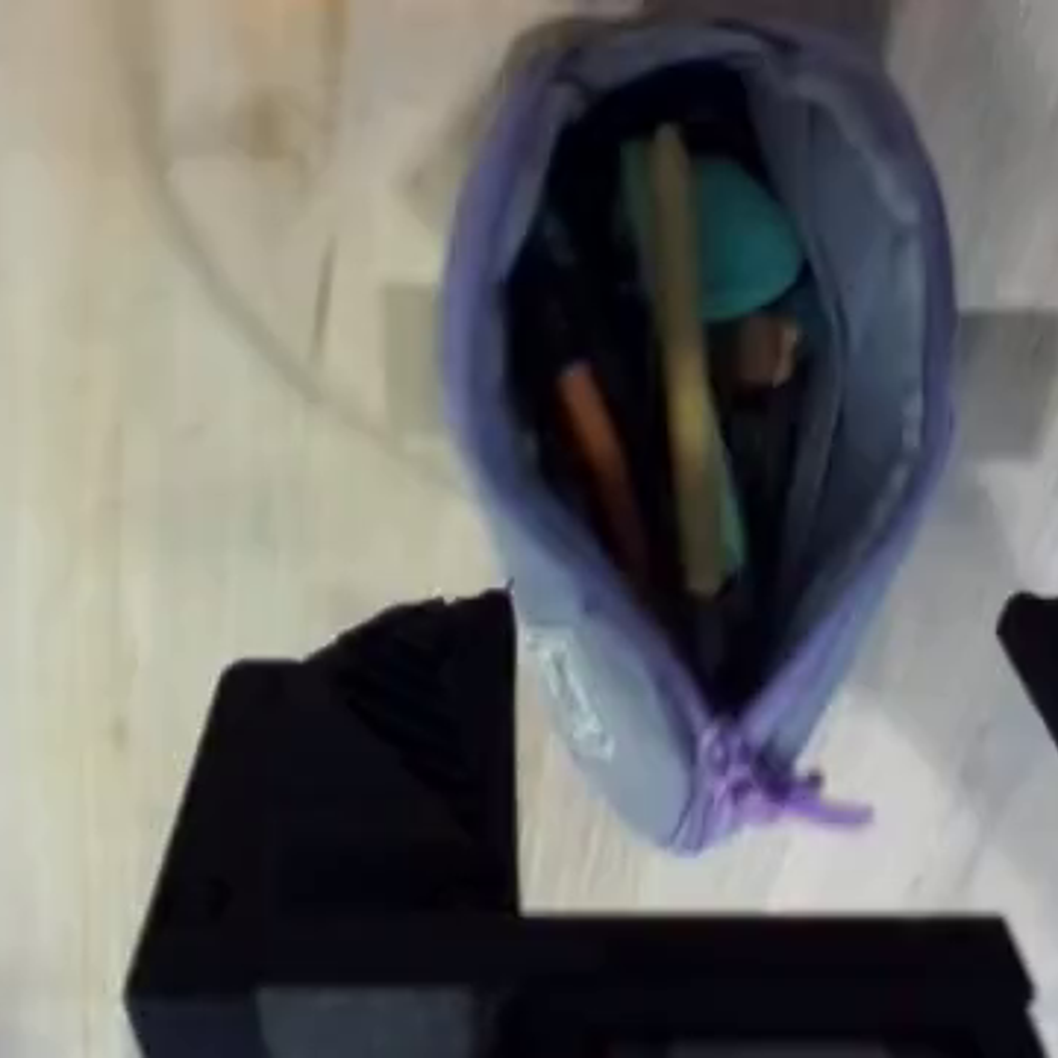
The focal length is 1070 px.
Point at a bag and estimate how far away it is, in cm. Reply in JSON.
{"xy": [686, 733], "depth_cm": 25.4}
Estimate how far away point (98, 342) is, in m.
0.32
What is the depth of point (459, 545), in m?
0.34
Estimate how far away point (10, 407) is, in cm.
32.9
